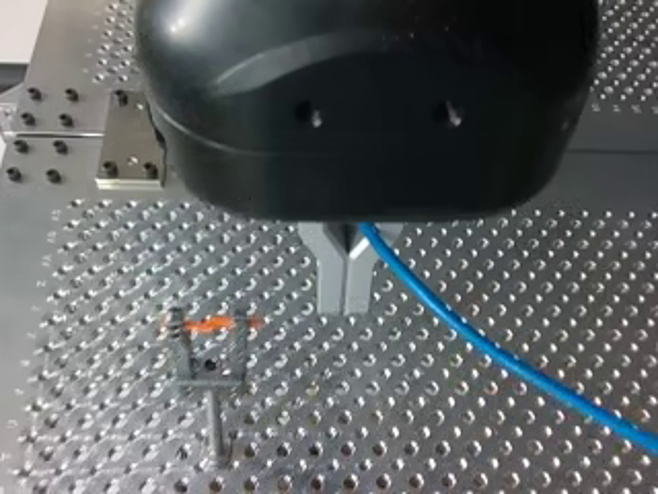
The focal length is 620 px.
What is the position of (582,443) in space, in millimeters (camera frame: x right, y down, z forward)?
(163, 126, 407)

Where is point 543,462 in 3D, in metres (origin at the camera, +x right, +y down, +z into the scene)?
(0.135, 0.135, 0.397)

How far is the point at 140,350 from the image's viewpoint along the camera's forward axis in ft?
1.328

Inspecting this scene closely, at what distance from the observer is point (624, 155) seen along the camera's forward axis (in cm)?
56.5

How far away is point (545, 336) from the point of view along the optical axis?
1.472 feet

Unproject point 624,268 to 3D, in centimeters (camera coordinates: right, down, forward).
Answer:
(22.6, 1.7, 49.2)

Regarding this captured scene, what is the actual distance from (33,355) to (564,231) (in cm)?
40.1

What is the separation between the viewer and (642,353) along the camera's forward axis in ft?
1.480

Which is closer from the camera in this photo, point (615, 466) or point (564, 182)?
point (615, 466)

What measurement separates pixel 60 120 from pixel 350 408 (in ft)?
1.080

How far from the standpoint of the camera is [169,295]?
429 millimetres

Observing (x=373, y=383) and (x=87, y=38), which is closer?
(x=373, y=383)

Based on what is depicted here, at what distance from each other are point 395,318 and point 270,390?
0.341 feet

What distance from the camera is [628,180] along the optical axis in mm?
548

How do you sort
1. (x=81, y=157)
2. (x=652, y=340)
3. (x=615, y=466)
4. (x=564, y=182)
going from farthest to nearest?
(x=564, y=182)
(x=81, y=157)
(x=652, y=340)
(x=615, y=466)

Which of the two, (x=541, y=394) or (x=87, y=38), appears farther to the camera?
(x=87, y=38)

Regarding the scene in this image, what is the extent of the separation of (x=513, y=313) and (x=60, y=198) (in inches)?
13.59

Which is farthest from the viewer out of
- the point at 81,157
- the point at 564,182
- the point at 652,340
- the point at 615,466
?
the point at 564,182

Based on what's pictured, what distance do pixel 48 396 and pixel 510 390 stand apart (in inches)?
11.76

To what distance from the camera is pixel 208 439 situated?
0.377 meters

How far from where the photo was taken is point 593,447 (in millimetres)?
411

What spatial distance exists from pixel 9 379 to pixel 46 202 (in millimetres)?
142

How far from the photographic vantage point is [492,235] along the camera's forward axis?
496 mm
